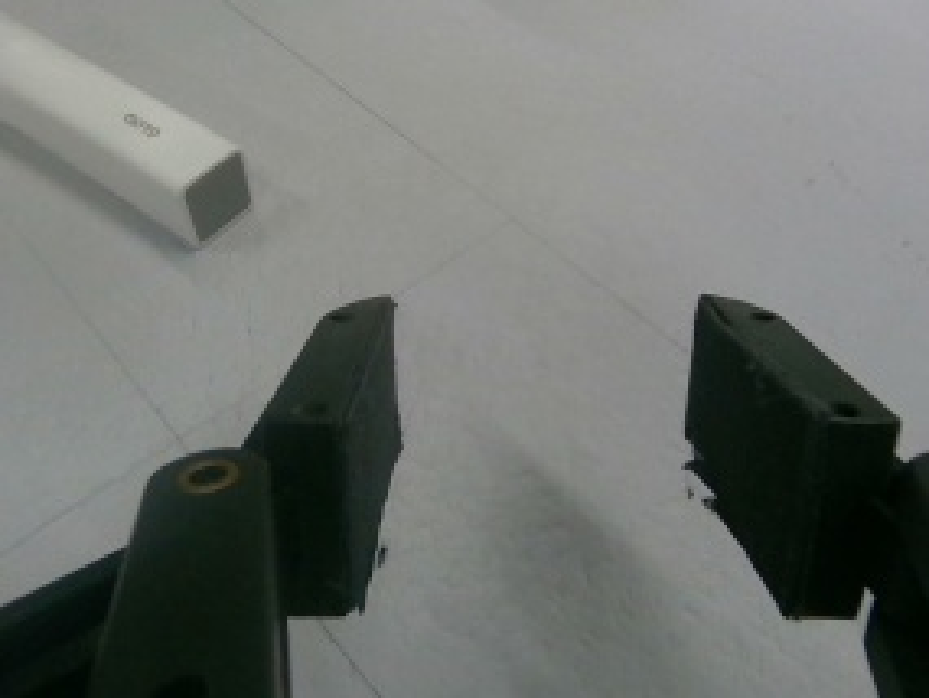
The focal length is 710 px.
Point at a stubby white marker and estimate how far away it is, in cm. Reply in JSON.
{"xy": [158, 158], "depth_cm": 15.4}
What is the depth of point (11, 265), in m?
0.158
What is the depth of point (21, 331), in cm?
14.8
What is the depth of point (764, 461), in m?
0.079
